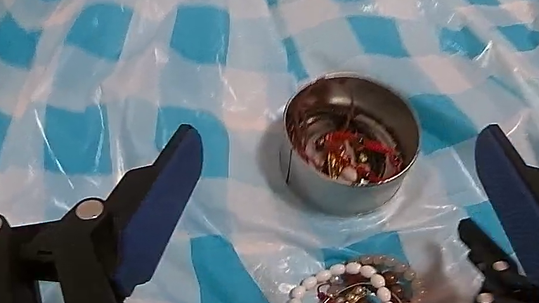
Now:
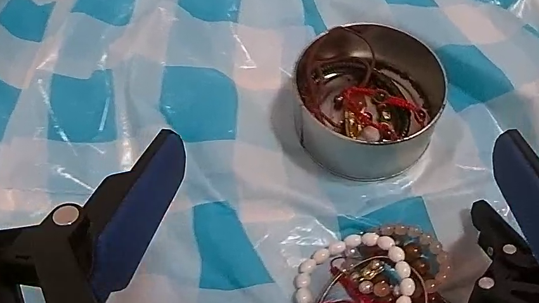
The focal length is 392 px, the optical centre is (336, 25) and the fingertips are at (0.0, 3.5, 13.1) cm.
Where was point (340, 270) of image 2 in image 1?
[326, 295]
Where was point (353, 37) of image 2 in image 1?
[334, 85]
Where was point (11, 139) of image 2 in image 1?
[5, 168]
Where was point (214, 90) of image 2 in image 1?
[205, 130]
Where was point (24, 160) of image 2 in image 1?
[19, 189]
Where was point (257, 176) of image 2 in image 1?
[248, 212]
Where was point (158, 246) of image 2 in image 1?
[162, 272]
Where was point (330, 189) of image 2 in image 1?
[315, 224]
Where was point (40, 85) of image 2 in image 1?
[36, 116]
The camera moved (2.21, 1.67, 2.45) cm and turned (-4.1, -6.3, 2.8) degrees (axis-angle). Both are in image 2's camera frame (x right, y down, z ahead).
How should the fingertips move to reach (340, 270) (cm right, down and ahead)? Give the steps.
Match in image 1: (326, 295)
Lens distortion: large, but it mostly cancels out here
Without the rotation = (326, 295) rotated by (4.1, 6.3, -2.8) degrees = (381, 256)
Parallax in x = 381 - 340 = 41 px
Pixels from centre = 381 - 336 = 45 px
Depth = (focal length * move right - pixels from centre * move ahead) / parallax = (392 * 2.21 - 45 * 2.45) / 41 = (866.32 - 110.25) / 41 = 756.07 / 41 = 18.4 cm
Right of the camera ≈ 0.2 cm
Down from the camera ≈ 13.4 cm
Offset = (right, down, depth) - fingertips = (0.2, 13.4, 18.4) - (0.0, 3.5, 13.1) = (0.2, 9.9, 5.3) cm
Between the fingers? no
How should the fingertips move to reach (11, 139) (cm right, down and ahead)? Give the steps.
Match in image 1: (5, 168)
Lens distortion: large, but it mostly cancels out here
Without the rotation = (5, 168) rotated by (4.1, 6.3, -2.8) degrees = (85, 141)
Parallax in x = 85 - 11 = 74 px
Pixels from centre = 85 - 336 = -251 px
Depth = (focal length * move right - pixels from centre * move ahead) / parallax = (392 * 2.21 - (-251) * 2.45) / 74 = (866.32 - (-614.95)) / 74 = 1481.27 / 74 = 20.0 cm
Right of the camera ≈ -23.4 cm
Down from the camera ≈ 8.3 cm
Offset = (right, down, depth) - fingertips = (-23.4, 8.3, 20.0) - (0.0, 3.5, 13.1) = (-23.4, 4.8, 6.9) cm
Between the fingers? no
